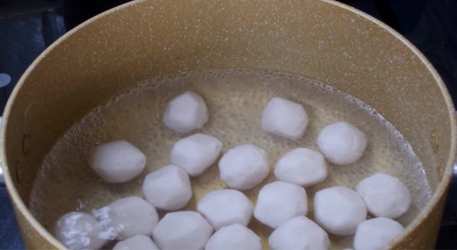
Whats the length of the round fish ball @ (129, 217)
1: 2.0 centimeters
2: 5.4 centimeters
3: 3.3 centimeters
3
